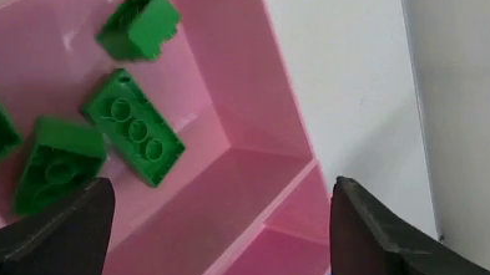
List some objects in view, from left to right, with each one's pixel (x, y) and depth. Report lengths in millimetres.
1. green toy brick: [65, 156], 229 mm
2. green toy brick: [144, 138], 265 mm

